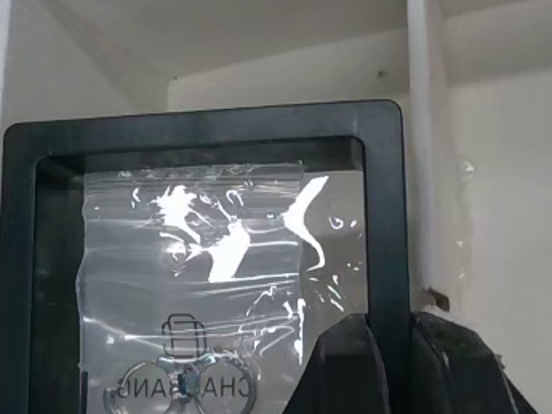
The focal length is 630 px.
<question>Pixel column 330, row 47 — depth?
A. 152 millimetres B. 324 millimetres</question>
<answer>A</answer>
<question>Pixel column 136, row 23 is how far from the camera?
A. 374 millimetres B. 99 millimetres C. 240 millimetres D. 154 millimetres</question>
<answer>D</answer>
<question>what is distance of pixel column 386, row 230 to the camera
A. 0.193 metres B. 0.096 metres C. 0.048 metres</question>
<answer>B</answer>
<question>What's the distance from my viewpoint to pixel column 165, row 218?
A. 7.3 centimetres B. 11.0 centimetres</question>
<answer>B</answer>
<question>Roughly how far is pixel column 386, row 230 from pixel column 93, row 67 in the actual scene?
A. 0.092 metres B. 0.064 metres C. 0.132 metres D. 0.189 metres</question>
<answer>A</answer>
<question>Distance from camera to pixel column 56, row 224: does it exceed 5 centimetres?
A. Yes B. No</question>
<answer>A</answer>
